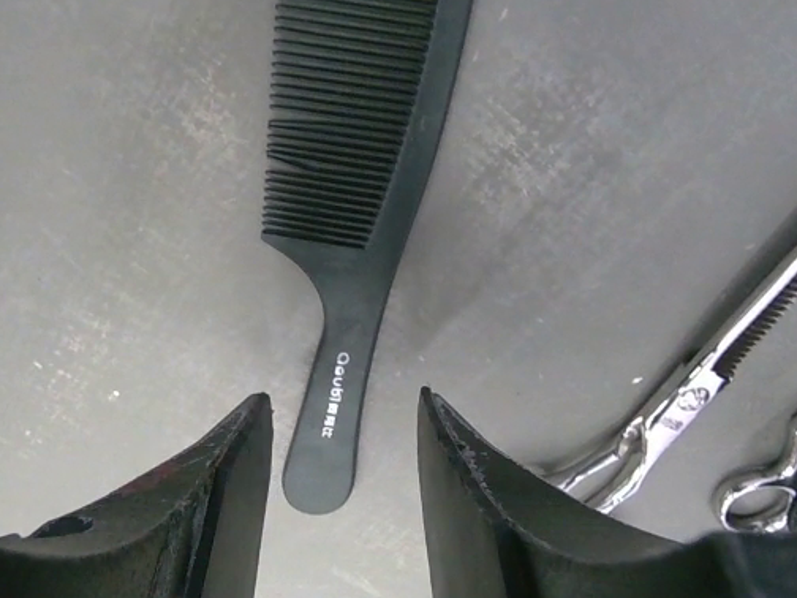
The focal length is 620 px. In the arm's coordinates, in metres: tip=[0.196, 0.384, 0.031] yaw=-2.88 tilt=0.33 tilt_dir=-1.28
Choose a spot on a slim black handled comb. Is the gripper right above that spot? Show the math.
Slim black handled comb: at (372, 7)
Spot straight below the gripper: (346, 362)
Error right in the image ≈ 0.005 m
Error up in the image ≈ 0.085 m
Image right, in the arm's axes = (cos(yaw), sin(yaw)) = (cos(-2.88), sin(-2.88)) = (-0.966, -0.259)
Image up, in the arm's axes = (-sin(yaw), cos(yaw)) = (0.259, -0.966)
Move = error right * image right + error up * image up = 0.005 * (-0.966, -0.259) + 0.085 * (0.259, -0.966) = (0.017, -0.083) m
New position = tip + move = (0.196, 0.384) + (0.017, -0.083) = (0.213, 0.301) m
Length of the move = sqrt(0.017^2 + (-0.083)^2) = 0.085 m
Lined up (within 0.02 m)? 0.085 >= 0.02, so no
